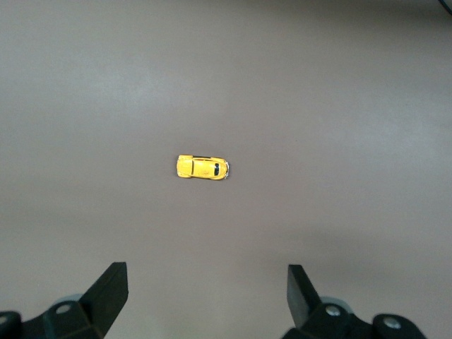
Tell me how far the end effector's fingertips are from the yellow beetle car. Reply in plain English.
Answer:
From the end effector fingertips to the yellow beetle car it is 406 millimetres.
